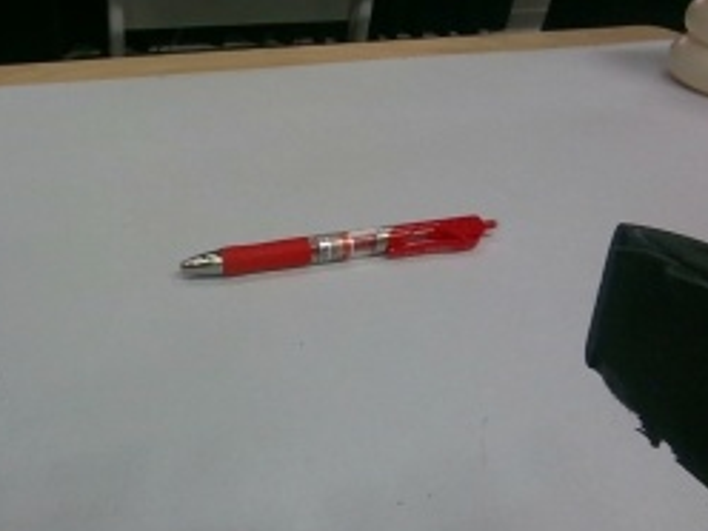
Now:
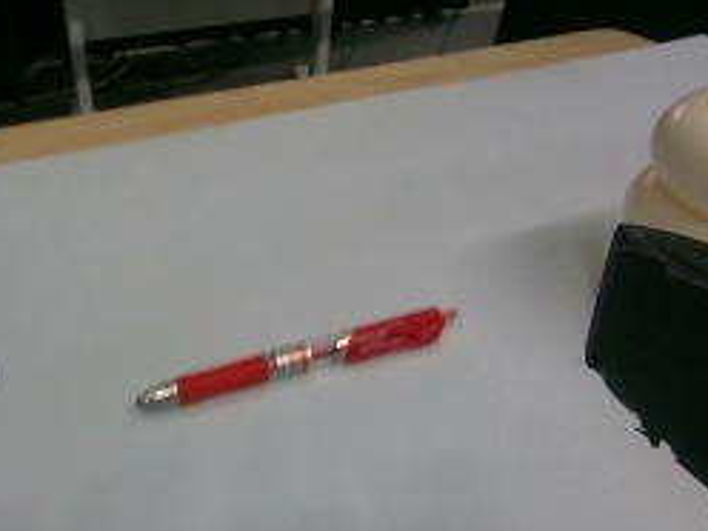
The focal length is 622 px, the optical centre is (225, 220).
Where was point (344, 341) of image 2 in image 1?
[384, 234]
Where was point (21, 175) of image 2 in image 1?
[72, 92]
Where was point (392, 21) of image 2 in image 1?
[428, 37]
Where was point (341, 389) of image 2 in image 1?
[380, 280]
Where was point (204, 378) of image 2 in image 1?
[248, 251]
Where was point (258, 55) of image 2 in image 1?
hidden
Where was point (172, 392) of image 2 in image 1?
[217, 261]
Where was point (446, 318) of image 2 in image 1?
[486, 227]
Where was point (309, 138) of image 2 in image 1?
[353, 84]
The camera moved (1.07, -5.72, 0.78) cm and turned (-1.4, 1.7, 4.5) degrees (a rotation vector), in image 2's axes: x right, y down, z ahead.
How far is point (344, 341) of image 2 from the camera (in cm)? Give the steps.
In image 1: (384, 234)
Lens distortion: small
With the camera's turn undone = (384, 234) rotated by (1.4, -1.7, -4.5) degrees = (365, 207)
Disparity in y = 207 − 341 = -134 px
Pixels from centre = 207 − 220 = -13 px
Depth = (focal length × move down − pixels from centre × move ahead) ÷ disparity = (622 × (-5.72) − (-13) × 0.78) ÷ (-134) = (-3557.84 − (-10.14)) ÷ (-134) = -3547.7 ÷ (-134) = 26.5 cm
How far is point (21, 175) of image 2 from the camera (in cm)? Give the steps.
In image 1: (72, 92)
Lens distortion: small
With the camera's turn undone = (72, 92) rotated by (1.4, -1.7, -4.5) degrees = (41, 88)
Disparity in y = 88 − 175 = -87 px
Pixels from centre = 88 − 220 = -132 px
Depth = (focal length × move down − pixels from centre × move ahead) ÷ disparity = (622 × (-5.72) − (-132) × 0.78) ÷ (-87) = (-3557.84 − (-102.96)) ÷ (-87) = -3454.88 ÷ (-87) = 39.7 cm
